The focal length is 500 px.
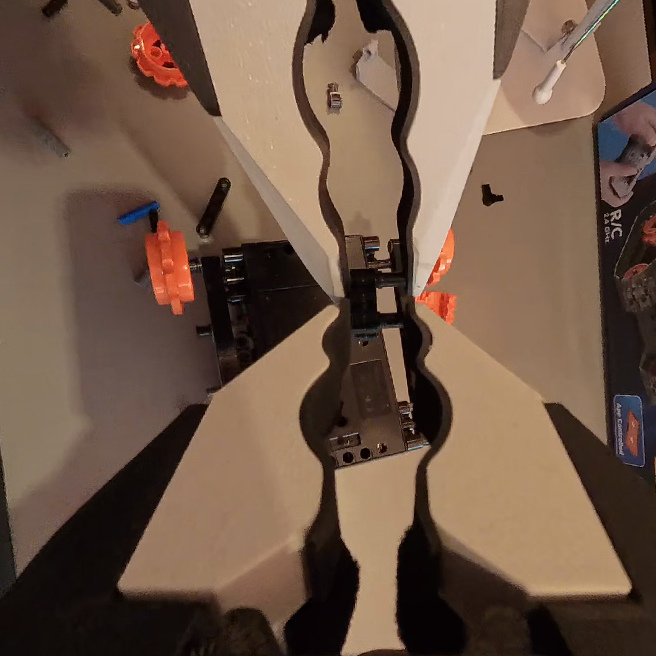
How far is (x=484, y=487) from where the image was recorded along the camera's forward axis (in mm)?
74

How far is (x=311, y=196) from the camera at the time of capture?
132 mm

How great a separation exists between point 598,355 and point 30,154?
0.41m

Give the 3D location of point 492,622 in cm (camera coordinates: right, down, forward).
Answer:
(2.0, 3.5, 5.6)

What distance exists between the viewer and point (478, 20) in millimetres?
113

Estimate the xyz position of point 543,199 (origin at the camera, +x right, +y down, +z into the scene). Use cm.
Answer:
(17.1, -9.9, 38.0)

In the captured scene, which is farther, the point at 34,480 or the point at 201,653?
the point at 34,480

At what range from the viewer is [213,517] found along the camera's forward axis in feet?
0.24

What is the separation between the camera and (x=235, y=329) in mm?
224

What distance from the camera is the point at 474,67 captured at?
0.12 metres

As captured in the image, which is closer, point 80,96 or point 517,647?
point 517,647

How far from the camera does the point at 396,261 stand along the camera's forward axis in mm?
243

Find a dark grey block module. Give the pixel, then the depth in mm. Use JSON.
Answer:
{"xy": [373, 397], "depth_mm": 223}

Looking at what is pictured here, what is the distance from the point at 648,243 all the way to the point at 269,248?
28.1cm

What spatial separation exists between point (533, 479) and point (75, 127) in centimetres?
32.8

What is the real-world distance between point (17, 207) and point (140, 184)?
66 mm

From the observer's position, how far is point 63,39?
317 mm
